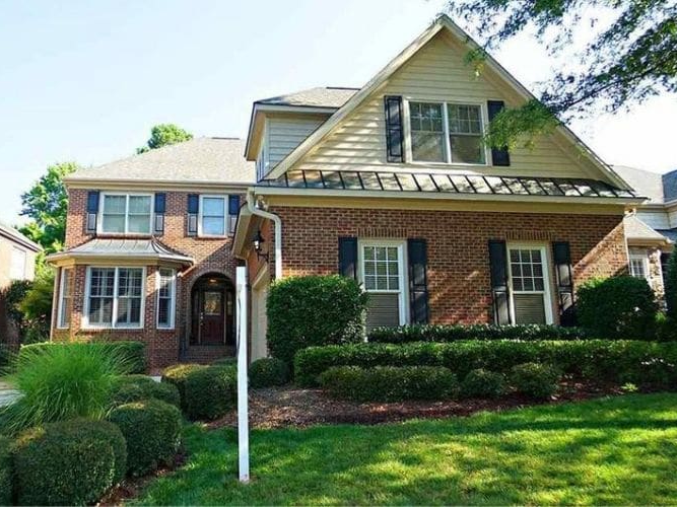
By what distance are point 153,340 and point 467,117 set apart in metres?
11.2

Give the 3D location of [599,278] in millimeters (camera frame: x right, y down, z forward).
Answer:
(5413, 520, 10823)

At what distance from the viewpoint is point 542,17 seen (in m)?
8.32

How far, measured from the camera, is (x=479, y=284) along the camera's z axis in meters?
10.2

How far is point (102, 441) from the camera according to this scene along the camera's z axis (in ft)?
12.4

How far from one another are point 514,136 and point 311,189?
3.77 meters

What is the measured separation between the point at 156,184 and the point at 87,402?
44.4 ft

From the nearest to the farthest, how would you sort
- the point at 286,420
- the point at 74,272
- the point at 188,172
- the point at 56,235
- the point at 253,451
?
1. the point at 253,451
2. the point at 286,420
3. the point at 74,272
4. the point at 188,172
5. the point at 56,235

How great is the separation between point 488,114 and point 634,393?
660 cm

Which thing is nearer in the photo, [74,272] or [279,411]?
[279,411]

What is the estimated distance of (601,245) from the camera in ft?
36.3

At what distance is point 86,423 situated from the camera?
4.03 metres

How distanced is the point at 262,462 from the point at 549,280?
316 inches

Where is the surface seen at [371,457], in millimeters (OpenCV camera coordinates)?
(306, 1966, 4733)

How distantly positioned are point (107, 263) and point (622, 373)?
13643 mm

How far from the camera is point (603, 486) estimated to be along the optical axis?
168 inches

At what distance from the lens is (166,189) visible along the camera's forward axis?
17070 mm

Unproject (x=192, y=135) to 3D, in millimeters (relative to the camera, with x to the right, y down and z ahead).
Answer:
(-11350, -9148, 36613)

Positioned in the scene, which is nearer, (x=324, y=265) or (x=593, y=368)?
(x=593, y=368)

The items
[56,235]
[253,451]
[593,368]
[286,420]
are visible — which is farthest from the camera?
[56,235]

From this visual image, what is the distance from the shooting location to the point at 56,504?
3.47 metres

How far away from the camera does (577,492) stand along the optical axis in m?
4.16

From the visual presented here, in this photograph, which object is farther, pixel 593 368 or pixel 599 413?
pixel 593 368
